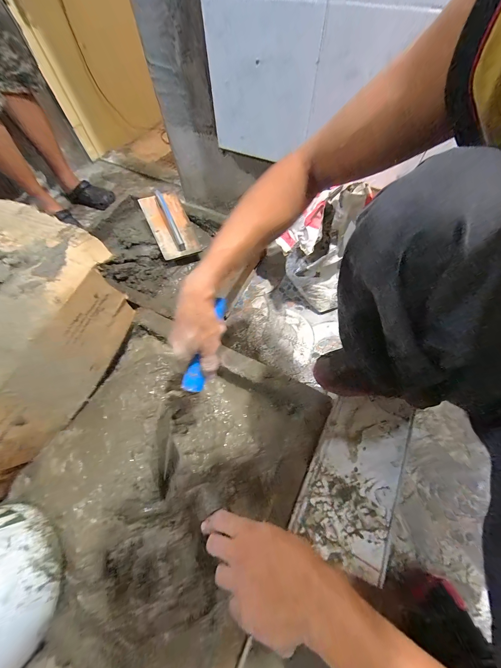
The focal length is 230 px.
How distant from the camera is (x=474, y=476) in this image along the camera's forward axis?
1.907 ft

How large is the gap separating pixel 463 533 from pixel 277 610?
604 mm

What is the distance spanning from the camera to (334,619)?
0.641ft

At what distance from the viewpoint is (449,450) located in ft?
2.00

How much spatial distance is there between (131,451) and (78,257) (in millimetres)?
414

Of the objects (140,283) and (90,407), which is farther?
(140,283)

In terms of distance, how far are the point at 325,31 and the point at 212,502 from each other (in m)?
1.01

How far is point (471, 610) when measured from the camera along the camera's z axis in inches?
19.04

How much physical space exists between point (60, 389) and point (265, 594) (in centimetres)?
49.4

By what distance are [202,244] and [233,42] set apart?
0.50 meters

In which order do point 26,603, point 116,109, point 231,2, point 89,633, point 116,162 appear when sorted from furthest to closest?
point 116,109 > point 116,162 > point 231,2 > point 89,633 > point 26,603

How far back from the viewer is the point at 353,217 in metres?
0.52

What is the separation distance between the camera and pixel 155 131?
1.19 m

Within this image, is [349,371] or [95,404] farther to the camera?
[95,404]

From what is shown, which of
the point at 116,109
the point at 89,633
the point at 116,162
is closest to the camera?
the point at 89,633

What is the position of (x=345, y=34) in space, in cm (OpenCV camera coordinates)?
(19.8, -62.5, 47.9)

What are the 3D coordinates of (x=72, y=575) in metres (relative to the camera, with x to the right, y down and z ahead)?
(-0.321, 0.435, 0.414)

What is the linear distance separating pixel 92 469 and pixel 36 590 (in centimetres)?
16.7

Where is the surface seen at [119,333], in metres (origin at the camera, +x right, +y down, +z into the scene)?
(-0.321, -0.001, 0.562)

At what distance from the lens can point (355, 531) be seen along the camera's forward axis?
403 mm

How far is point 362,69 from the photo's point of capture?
533mm

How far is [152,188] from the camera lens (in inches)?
41.03

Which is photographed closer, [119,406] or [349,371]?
[349,371]
